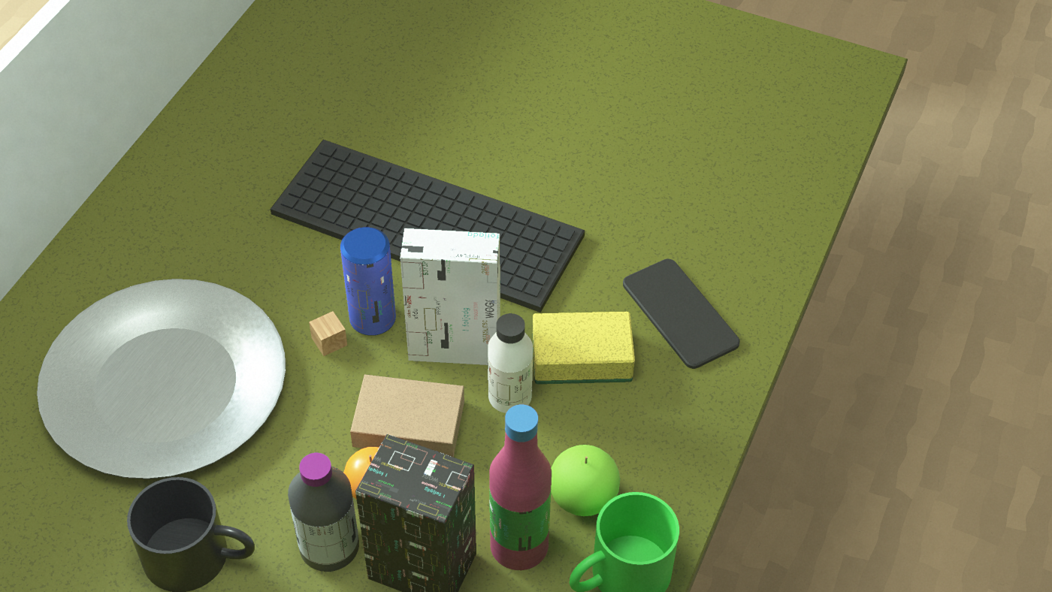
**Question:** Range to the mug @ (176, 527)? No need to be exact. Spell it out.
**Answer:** one hundred fifty-six centimetres

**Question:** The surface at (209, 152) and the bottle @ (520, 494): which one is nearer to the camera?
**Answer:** the bottle @ (520, 494)

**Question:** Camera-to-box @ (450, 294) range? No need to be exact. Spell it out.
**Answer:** one hundred sixty centimetres

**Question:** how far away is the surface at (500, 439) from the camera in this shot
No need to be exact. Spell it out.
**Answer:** one hundred sixty-four centimetres

